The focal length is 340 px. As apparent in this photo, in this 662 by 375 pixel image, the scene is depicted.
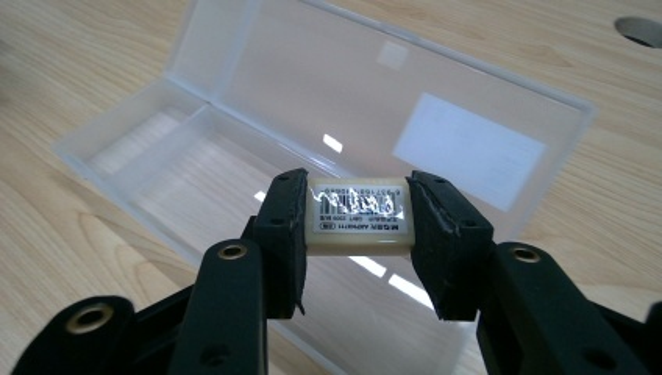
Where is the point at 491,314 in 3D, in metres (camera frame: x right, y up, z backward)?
(0.033, -0.026, -0.069)

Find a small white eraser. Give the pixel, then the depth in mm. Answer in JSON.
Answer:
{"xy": [359, 217], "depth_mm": 95}

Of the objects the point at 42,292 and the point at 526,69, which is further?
the point at 526,69

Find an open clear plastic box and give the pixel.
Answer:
(164, 147)

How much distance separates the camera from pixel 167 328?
6.3 cm

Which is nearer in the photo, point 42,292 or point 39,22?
point 42,292

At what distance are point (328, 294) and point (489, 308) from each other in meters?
0.092

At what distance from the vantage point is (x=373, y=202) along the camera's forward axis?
9.7cm

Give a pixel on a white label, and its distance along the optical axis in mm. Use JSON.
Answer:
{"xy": [467, 149], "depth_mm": 145}

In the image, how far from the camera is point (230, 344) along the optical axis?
48 millimetres

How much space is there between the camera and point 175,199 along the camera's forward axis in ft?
0.589

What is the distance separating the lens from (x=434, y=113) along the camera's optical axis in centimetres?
15.0

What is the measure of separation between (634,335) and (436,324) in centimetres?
9.6

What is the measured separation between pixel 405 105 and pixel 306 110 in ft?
0.165

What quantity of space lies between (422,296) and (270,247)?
103mm

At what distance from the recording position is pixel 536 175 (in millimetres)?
136

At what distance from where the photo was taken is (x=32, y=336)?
0.140 m

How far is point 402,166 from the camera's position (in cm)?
15.7

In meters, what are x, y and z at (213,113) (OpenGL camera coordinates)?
(-0.069, 0.043, -0.198)

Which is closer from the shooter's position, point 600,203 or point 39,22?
point 600,203
